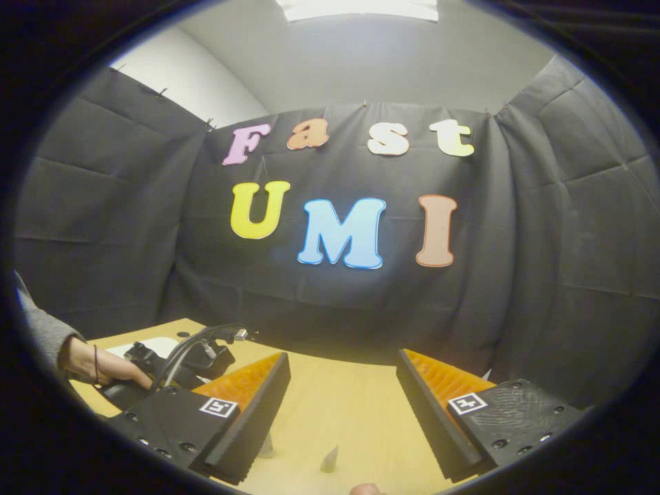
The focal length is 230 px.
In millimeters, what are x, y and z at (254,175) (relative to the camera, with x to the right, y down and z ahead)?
(-423, -450, 1100)

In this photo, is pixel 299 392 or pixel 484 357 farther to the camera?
pixel 484 357

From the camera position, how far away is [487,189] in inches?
29.83

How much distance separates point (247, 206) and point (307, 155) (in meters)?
0.429

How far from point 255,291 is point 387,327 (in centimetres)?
62.6

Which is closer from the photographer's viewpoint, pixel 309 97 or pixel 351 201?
pixel 351 201

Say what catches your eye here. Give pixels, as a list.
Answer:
- grey sleeve (39,331)

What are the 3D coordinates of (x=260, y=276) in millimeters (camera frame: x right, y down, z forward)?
(-327, 151, 989)

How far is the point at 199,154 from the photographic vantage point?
1.264 metres

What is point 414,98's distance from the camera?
1917mm

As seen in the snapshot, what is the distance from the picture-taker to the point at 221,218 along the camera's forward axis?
1.103 metres

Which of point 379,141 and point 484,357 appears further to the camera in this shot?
point 379,141

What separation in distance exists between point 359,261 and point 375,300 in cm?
18.9

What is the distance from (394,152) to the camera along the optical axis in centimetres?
91.3

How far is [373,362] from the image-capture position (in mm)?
792

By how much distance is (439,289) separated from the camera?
775 millimetres

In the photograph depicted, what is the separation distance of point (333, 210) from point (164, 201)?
1.086 metres

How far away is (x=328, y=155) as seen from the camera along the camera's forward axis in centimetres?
100.7
